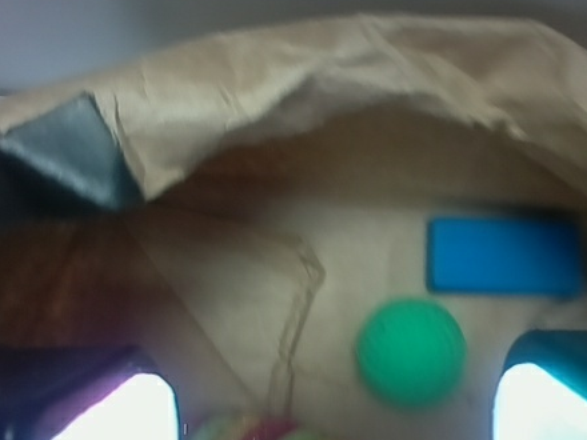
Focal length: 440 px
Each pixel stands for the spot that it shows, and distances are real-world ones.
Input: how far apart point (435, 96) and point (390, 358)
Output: 3.6 inches.
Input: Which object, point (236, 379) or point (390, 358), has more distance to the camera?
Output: Point (236, 379).
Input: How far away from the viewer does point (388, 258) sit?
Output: 7.4 inches.
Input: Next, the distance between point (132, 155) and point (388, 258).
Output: 5.0 inches.
